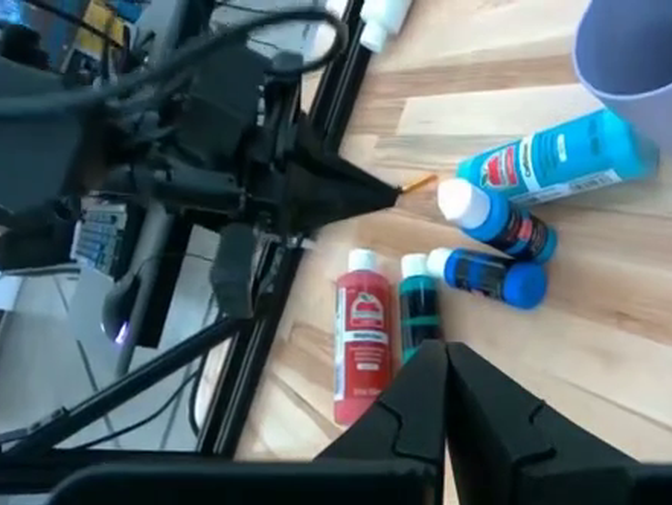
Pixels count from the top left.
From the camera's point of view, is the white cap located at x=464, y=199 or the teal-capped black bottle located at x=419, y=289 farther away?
teal-capped black bottle

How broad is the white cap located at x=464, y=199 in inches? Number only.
1.0

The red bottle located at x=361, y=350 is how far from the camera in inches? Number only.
17.0

